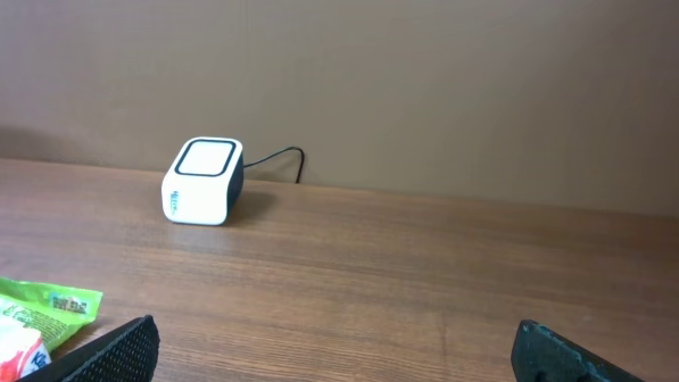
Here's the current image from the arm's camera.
<question>How much approach distance remains between the fingertips and the packet at (55, 308)? [centimeters]</question>
<answer>18.0 centimeters</answer>
<question>Checking alignment with the packet at (55, 308): does the arm go left or right?</question>
<answer>Left</answer>
